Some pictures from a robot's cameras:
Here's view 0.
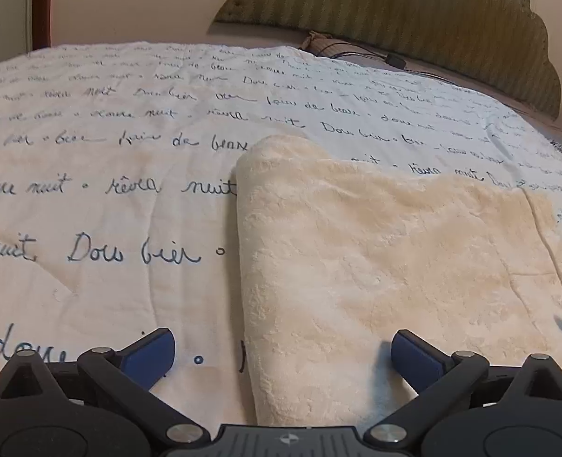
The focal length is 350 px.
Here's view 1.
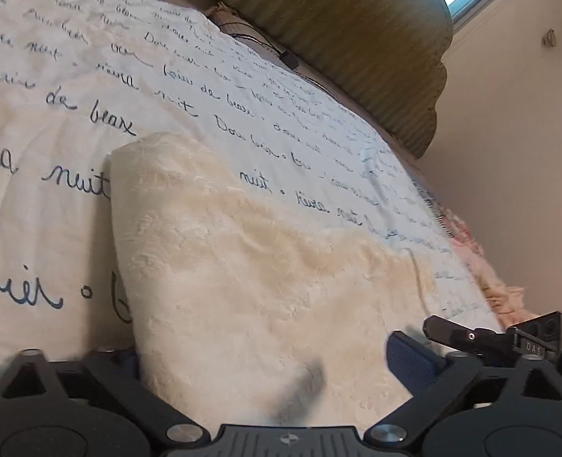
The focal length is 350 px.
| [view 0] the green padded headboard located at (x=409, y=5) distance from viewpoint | 121 cm |
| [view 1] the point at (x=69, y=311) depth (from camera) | 11 cm |
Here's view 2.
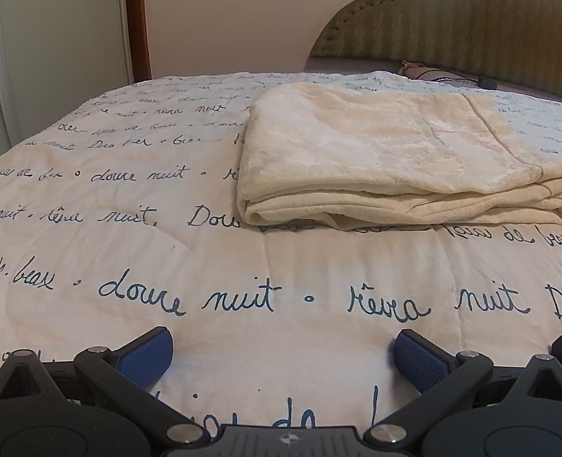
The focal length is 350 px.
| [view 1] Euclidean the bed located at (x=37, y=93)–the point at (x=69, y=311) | 14 cm |
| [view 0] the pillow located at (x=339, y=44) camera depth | 116 cm |
